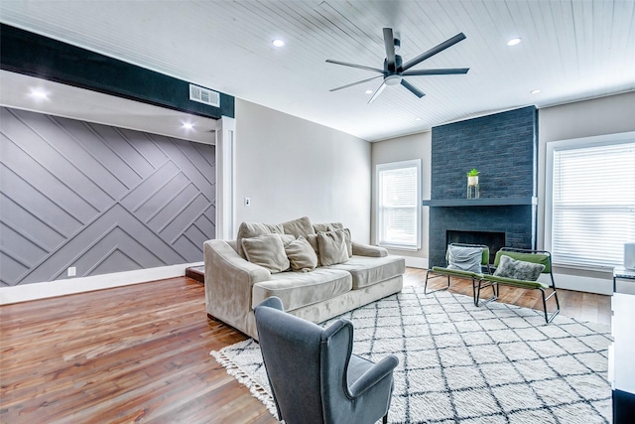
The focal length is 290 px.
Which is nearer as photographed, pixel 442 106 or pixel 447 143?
pixel 442 106

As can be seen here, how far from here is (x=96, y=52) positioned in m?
2.86

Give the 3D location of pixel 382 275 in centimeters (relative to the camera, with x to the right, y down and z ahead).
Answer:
(80, 78, 358)

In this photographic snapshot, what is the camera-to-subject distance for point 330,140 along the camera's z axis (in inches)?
221

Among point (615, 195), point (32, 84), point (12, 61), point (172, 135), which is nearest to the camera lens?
point (12, 61)

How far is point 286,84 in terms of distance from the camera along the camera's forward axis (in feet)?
12.2

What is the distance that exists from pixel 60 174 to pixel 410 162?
19.2 feet

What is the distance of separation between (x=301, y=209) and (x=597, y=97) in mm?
4592

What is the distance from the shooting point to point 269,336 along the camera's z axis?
3.82 feet

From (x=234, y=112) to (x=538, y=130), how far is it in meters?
4.63

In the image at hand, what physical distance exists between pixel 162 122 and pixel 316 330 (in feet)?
14.6

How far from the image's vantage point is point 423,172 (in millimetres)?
5855

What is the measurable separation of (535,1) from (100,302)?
5382 millimetres

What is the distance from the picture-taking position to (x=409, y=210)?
6.08 meters

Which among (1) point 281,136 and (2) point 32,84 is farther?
(1) point 281,136

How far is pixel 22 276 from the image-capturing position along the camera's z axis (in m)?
3.78

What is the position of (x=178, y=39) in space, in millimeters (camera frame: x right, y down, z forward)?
(-1292, -1600, 2705)

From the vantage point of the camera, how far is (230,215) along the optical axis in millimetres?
3996

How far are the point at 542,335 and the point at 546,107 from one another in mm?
3601

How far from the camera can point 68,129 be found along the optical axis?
416cm

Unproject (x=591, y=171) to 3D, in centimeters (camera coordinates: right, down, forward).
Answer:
(385, -57, 410)

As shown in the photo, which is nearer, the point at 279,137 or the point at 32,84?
the point at 32,84

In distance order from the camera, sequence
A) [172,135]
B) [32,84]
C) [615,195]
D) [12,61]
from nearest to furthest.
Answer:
[12,61] → [32,84] → [615,195] → [172,135]
